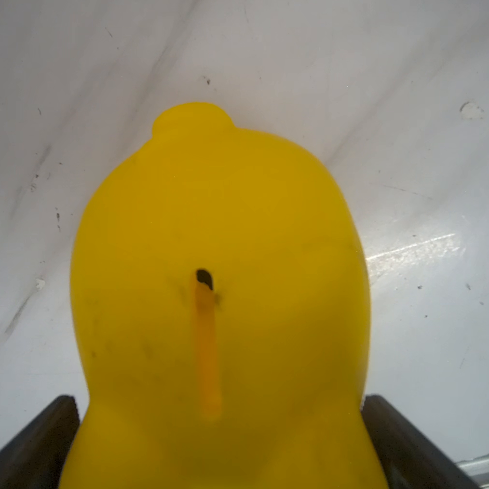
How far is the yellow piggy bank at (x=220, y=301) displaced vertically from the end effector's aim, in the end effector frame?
up by 0.041 m
